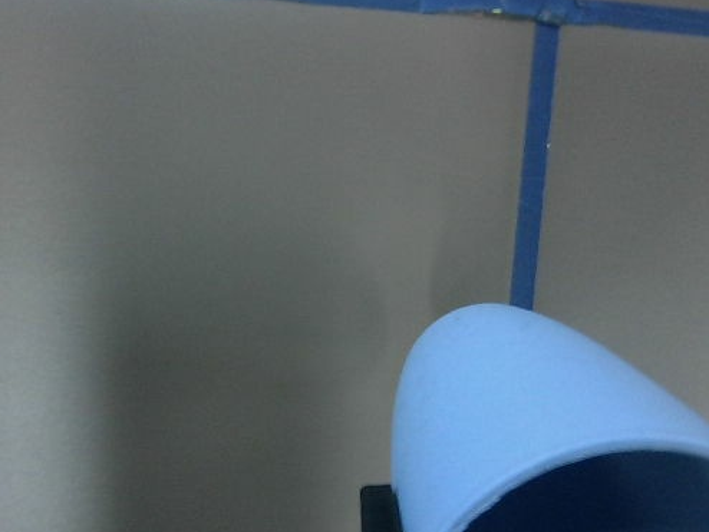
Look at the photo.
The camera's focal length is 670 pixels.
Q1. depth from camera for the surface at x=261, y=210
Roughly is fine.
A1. 25 cm

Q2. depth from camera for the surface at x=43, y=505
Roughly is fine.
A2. 25 cm

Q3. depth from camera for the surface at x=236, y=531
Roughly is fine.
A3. 26 cm

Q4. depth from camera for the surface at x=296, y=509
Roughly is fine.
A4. 26 cm

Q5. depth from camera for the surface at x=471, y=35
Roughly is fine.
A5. 26 cm

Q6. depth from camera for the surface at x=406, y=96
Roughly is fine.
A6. 26 cm

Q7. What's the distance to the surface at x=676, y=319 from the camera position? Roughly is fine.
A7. 27 cm

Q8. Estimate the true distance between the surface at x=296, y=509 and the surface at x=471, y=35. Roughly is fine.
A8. 20 cm

